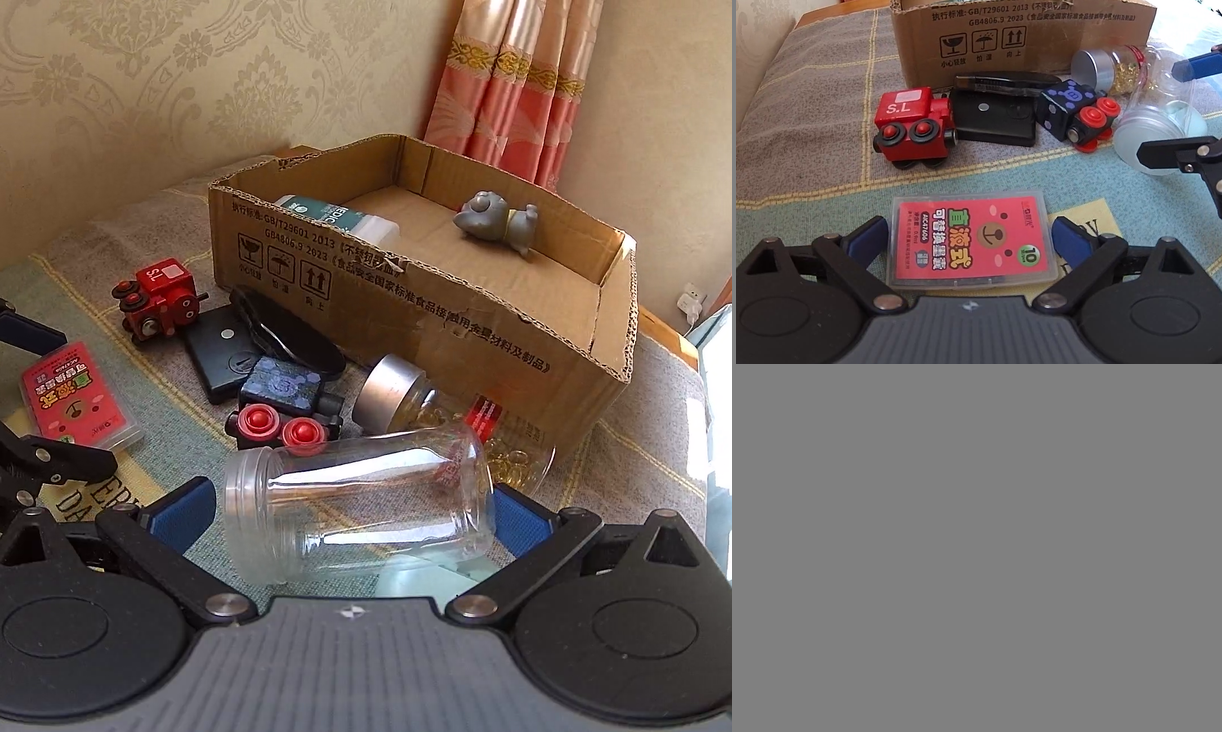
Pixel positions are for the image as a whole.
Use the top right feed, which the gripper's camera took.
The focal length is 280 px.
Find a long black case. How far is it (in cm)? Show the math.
Location: (1006, 82)
Endpoints: (955, 78), (1050, 86)
Apparent size = √((1050 - 955)² + (86 - 78)²) = 95 px
Actual size ≈ 7.2 cm
Depth = focal length × actual size / apparent size = 280 × 7.2 / 95 = 21.2 cm
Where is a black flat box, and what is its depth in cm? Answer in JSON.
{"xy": [996, 119], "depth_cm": 19.8}
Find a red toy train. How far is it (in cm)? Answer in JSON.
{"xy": [910, 131], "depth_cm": 16.3}
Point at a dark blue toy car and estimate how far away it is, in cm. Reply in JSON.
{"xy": [1078, 111], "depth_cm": 18.0}
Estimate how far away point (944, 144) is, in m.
0.167
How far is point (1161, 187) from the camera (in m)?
0.170
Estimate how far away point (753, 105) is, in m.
0.220
